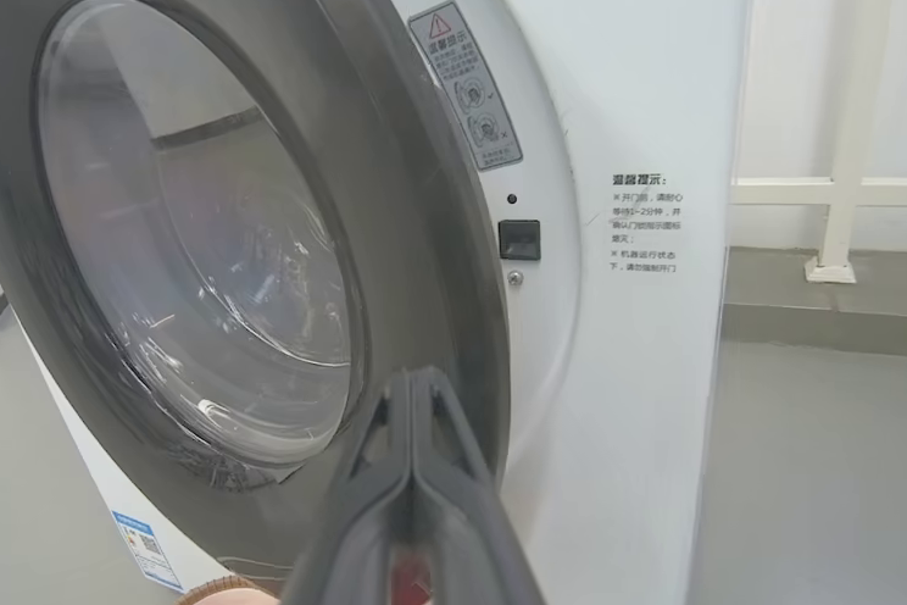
Of the printed notice near (643, 201) and the washing machine near (334, 77), the camera is farther from the printed notice.
The longest measurement of the printed notice near (643, 201) is around 5 cm.
The distance from the camera to the white railing near (844, 189) is 101 cm.
